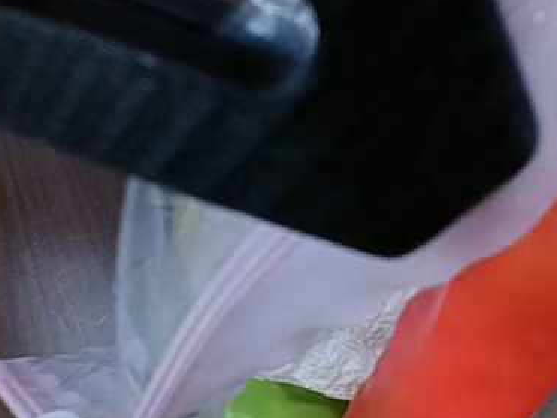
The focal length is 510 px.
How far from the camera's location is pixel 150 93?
0.095 ft

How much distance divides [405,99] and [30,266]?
0.39 m

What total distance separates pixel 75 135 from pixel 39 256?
376mm

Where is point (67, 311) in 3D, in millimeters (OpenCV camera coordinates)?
(-155, 75, 347)

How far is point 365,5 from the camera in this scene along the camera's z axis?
2.5cm

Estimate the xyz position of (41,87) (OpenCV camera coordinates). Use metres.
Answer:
(-0.015, -0.007, 0.029)

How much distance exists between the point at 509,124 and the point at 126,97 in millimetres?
23

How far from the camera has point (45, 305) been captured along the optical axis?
1.150ft

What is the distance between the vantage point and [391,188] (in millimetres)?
31

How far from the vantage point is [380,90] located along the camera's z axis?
0.089ft

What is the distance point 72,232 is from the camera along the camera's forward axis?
36.4cm

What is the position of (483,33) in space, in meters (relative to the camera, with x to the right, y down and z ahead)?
(0.011, -0.010, 0.025)

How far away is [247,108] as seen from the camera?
0.094ft

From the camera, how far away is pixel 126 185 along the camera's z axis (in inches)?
14.53

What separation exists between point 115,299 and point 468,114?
1.148 feet

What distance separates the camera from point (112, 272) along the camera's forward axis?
352mm

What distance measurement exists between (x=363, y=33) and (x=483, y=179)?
1.2 centimetres
